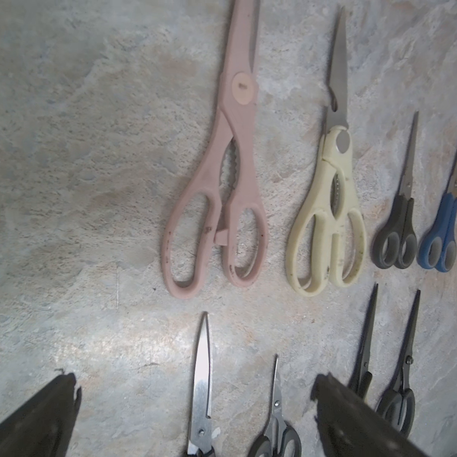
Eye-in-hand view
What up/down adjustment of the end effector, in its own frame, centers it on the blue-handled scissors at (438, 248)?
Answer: 42 mm down
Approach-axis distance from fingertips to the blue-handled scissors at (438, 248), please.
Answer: ~176 mm
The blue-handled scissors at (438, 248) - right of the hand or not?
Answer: yes
